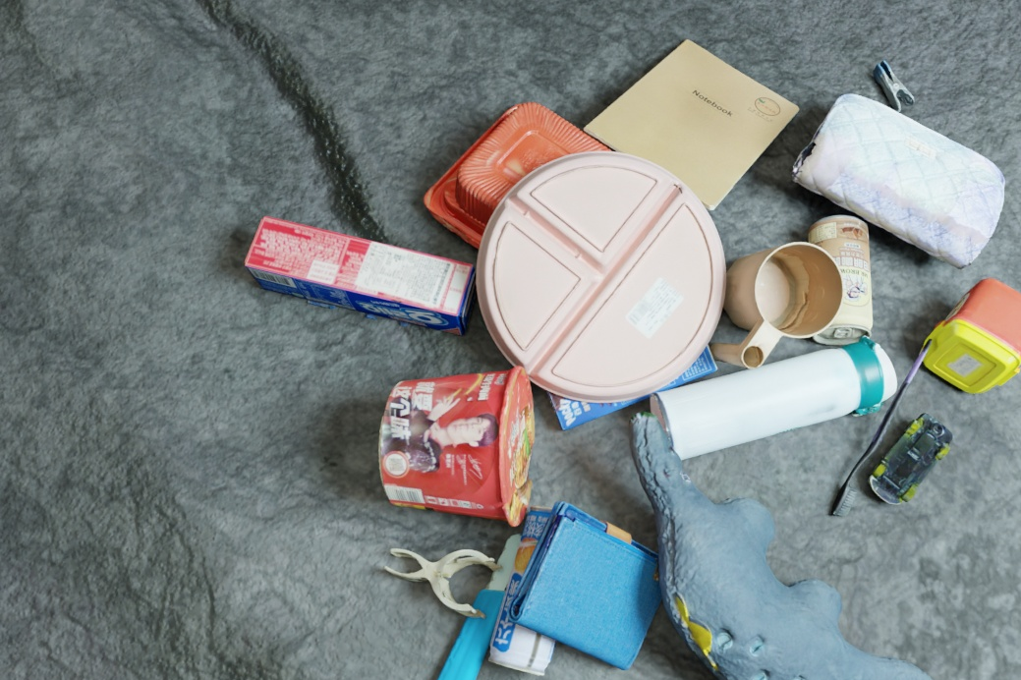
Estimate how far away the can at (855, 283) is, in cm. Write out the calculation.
Edges: (837, 215), (842, 345)
Actual size parallel to the image plane ≈ 12.7 cm
Apparent size = √((842 - 837)² + (345 - 215)²) = 130 px
Focal length ≈ 900 px
Depth = focal length · actual size / apparent size = 900 · 12.7 / 130 = 87.9 cm
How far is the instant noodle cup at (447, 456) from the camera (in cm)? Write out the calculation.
Edges: (513, 367), (513, 526)
Actual size parallel to the image plane ≈ 13.7 cm
Apparent size = 526 - 367 = 159 px
Depth = focal length · actual size / apparent size = 900 · 13.7 / 159 = 77.5 cm
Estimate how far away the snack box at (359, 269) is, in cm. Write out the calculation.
Edges: (249, 249), (471, 301)
Actual size parallel to the image plane ≈ 21.6 cm
Apparent size = √((471 - 249)² + (301 - 249)²) = 228 px
Depth = focal length · actual size / apparent size = 900 · 21.6 / 228 = 85.3 cm
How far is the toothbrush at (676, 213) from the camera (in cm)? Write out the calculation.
Edges: (650, 162), (650, 281)
Actual size parallel to the image plane ≈ 12.1 cm
Apparent size = 281 - 162 = 119 px
Depth = focal length · actual size / apparent size = 900 · 12.1 / 119 = 91.5 cm
